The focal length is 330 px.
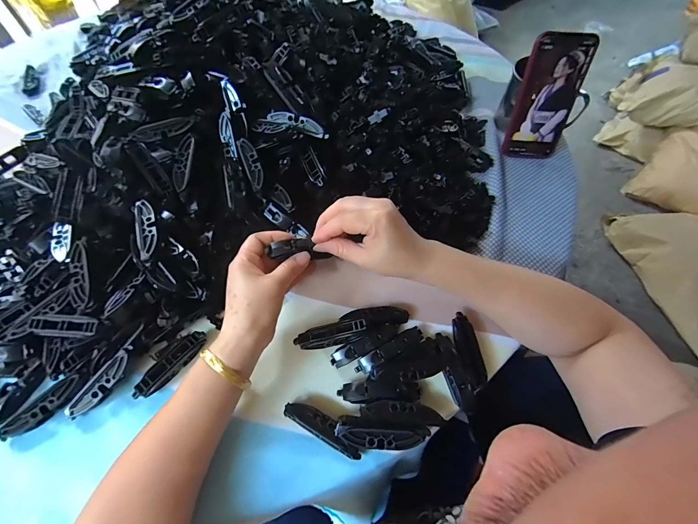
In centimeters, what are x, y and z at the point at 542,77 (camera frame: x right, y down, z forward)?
(26.6, -25.4, 45.4)

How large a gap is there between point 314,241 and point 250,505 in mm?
246

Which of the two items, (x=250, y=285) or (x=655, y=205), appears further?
(x=655, y=205)

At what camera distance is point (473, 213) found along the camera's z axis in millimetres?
434

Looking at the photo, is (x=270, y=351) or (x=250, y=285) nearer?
(x=250, y=285)

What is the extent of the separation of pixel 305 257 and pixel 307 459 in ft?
0.635

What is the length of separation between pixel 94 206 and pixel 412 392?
0.379m

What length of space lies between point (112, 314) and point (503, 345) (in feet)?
1.318

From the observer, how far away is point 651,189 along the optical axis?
5.152 ft

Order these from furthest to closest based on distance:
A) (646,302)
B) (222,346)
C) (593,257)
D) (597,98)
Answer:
(597,98) > (593,257) > (646,302) > (222,346)

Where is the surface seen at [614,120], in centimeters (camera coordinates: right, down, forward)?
(145.9, -77.6, 181.0)

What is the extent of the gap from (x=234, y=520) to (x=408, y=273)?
26.7cm

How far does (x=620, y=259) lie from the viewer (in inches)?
54.39

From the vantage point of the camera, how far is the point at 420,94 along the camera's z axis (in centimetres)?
46.1

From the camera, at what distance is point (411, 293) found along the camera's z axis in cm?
38.7

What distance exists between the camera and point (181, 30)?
16.74 inches

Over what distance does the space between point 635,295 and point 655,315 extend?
0.297 feet

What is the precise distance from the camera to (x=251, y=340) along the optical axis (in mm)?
288

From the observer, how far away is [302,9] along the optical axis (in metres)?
0.464

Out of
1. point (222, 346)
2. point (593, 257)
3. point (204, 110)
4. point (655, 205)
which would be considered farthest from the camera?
point (655, 205)

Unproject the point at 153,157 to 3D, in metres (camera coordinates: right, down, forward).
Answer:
(-0.219, -0.117, 0.371)

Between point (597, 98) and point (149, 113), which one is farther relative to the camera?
point (597, 98)

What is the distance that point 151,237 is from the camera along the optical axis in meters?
0.329
